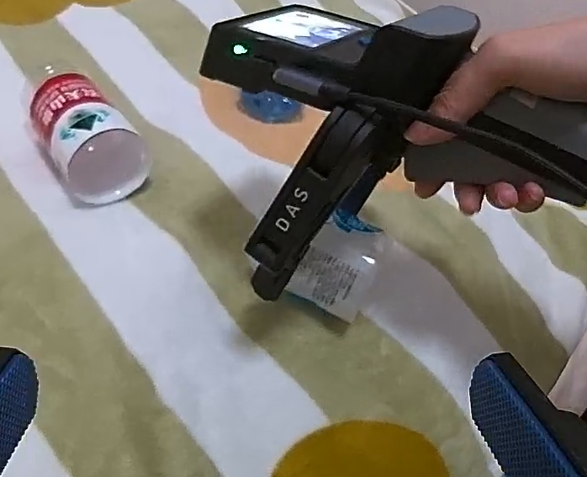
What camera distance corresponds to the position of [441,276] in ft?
1.30

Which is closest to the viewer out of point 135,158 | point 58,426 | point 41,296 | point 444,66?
point 444,66

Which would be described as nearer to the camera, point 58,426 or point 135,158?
point 58,426

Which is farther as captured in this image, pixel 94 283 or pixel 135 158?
pixel 135 158

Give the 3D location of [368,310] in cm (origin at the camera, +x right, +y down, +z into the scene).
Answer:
(5.3, 5.0, 35.7)

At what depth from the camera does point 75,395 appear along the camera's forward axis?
25.8cm

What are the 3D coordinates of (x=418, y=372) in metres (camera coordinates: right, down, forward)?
(0.084, 0.090, 0.334)

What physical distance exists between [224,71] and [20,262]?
0.18m

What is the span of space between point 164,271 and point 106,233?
5.2 cm

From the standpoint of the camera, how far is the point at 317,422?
0.30 meters

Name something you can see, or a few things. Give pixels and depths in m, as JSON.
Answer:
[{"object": "striped blanket", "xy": [121, 299], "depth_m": 0.309}]

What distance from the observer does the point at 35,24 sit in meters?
0.48

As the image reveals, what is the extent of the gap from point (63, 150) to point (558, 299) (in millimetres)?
422

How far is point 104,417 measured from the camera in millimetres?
257

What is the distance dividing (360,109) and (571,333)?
0.33m

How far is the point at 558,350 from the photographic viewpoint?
39.3 cm

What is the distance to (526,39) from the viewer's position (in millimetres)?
191

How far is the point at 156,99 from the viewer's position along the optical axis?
0.46 m
